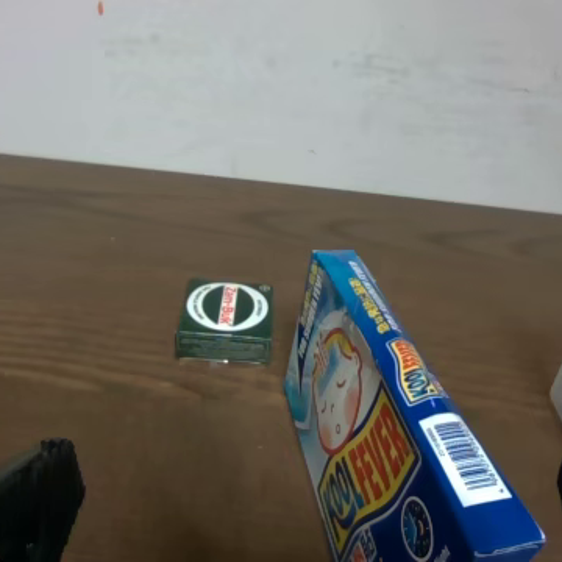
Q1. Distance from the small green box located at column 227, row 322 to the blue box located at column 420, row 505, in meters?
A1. 0.198

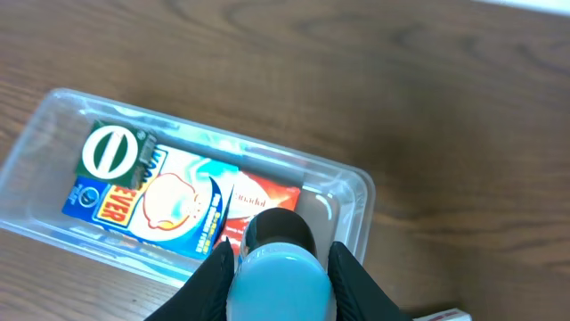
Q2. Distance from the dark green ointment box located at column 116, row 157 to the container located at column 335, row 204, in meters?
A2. 0.243

